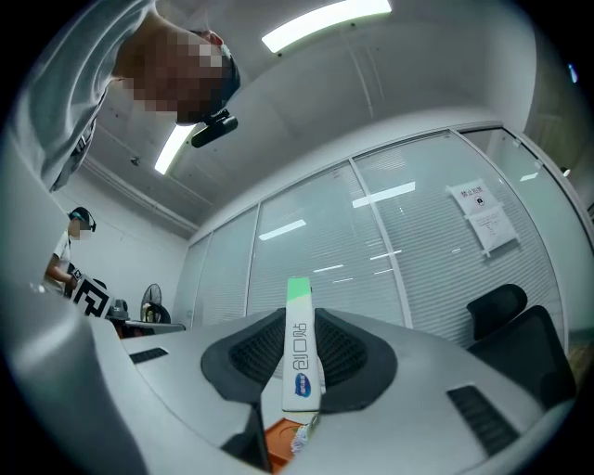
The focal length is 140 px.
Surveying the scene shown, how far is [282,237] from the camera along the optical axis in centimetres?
127.2

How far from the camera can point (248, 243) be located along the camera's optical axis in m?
1.51

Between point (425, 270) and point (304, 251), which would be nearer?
point (425, 270)

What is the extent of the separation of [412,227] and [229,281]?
5.552ft

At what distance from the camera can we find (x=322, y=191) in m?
1.27

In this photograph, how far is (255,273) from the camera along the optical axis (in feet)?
4.10

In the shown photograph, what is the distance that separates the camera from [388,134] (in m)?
1.16

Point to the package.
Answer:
(299, 353)

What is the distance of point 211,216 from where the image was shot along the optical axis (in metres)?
2.69

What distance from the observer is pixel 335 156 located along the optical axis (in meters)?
1.42

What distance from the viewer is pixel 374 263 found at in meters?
0.77

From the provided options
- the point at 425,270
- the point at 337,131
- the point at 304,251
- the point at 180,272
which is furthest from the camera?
the point at 180,272

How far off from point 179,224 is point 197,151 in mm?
1671

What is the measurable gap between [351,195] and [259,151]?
2.24 metres

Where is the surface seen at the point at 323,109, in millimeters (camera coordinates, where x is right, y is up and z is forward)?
(419, 2109, 1810)

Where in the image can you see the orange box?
(283, 438)

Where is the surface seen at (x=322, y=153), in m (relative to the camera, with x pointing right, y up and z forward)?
(0.304, 1.037, 1.574)

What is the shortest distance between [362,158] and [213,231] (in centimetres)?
248.2
